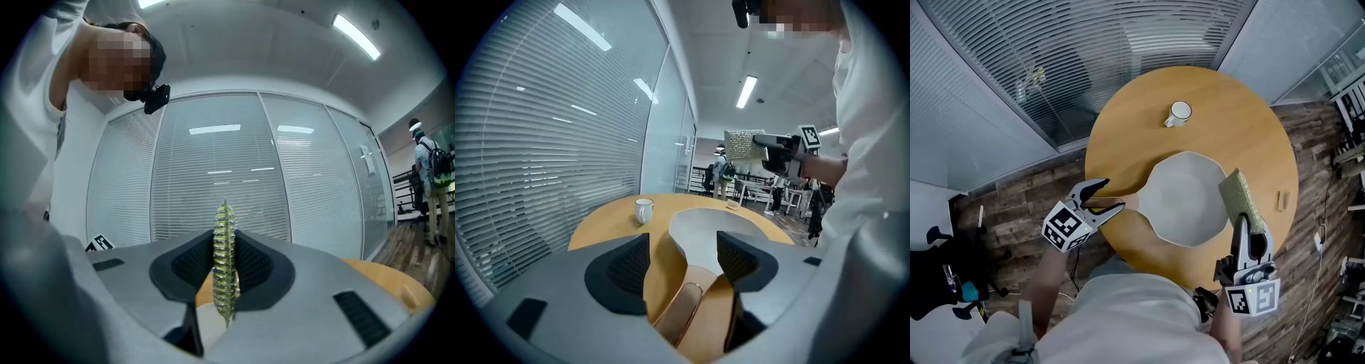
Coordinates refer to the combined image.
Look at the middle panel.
**Question:** the scrubber at column 743, row 145 further than 110 millimeters from cam
A) Yes
B) No
**Answer:** A

**Question:** What depth would a depth sensor at the camera report for pixel column 643, row 266?
A) 71 millimeters
B) 153 millimeters
C) 33 millimeters
D) 330 millimeters
**Answer:** A

**Question:** In terms of distance to the camera, which is greater: pixel column 738, row 184 or the pan at column 705, row 228?
A) pixel column 738, row 184
B) the pan at column 705, row 228
**Answer:** A

**Question:** In this image, which is closer: pixel column 652, row 145 or pixel column 756, row 157?
A) pixel column 652, row 145
B) pixel column 756, row 157
**Answer:** B

**Question:** what's the gap in depth from pixel column 666, row 192 to pixel column 686, row 169
A) 6221 millimeters
B) 1364 millimeters
C) 13286 millimeters
D) 2913 millimeters
**Answer:** B

**Question:** What distance separates pixel column 740, row 123 from the camera?
A) 5131 millimeters
B) 3322 millimeters
**Answer:** B

